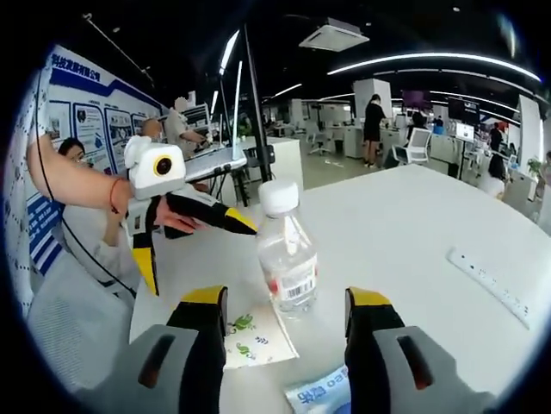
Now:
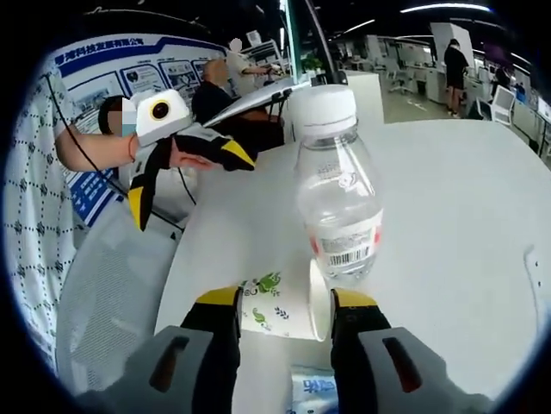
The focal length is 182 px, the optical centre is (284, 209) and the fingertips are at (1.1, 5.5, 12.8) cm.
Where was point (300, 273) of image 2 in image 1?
[266, 310]
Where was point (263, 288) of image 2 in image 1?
[241, 326]
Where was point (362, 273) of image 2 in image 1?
[308, 306]
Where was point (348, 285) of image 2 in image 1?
[300, 316]
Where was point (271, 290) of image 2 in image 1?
[248, 326]
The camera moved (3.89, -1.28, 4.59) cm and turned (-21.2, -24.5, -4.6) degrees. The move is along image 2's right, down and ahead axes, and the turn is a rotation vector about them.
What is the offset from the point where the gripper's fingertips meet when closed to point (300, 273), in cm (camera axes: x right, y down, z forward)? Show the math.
Match in image 1: (266, 310)
Lens distortion: too large to triangulate
Depth by eye ~ 13.7 cm
Right of the camera ~ 1.2 cm
Down from the camera ~ 5.1 cm
Offset = (right, down, depth) - fingertips = (1.2, 5.1, 13.7) - (1.1, 5.5, 12.8) = (0.1, -0.4, 0.9) cm
Is that point where the fingertips would close? maybe
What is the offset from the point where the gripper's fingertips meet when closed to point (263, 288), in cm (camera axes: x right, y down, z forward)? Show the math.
Match in image 1: (241, 326)
Lens distortion: too large to triangulate
Depth by eye ~ 13.7 cm
Right of the camera ~ -1.7 cm
Down from the camera ~ 6.4 cm
Offset = (right, down, depth) - fingertips = (-1.7, 6.4, 13.7) - (1.1, 5.5, 12.8) = (-2.8, 0.9, 0.9) cm
Is that point where the fingertips would close? maybe
